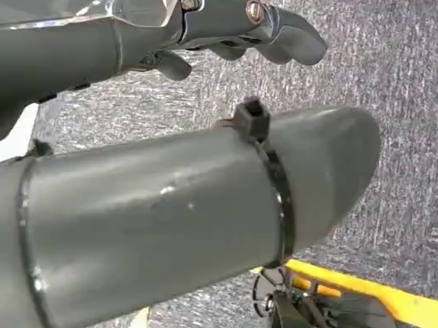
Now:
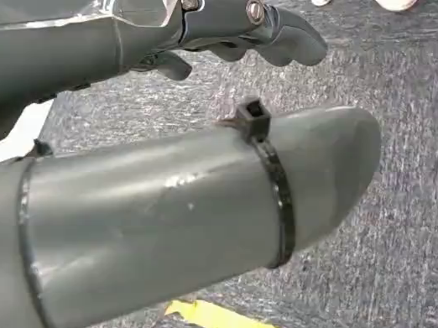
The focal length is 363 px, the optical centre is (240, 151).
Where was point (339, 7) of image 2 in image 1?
out of view
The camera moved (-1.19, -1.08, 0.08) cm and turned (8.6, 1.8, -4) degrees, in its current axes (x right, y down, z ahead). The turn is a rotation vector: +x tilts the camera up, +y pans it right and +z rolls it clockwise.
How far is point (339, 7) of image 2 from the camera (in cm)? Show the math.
Match in image 1: out of view, so can't triangulate
Depth by eye ≈ 65.7 cm
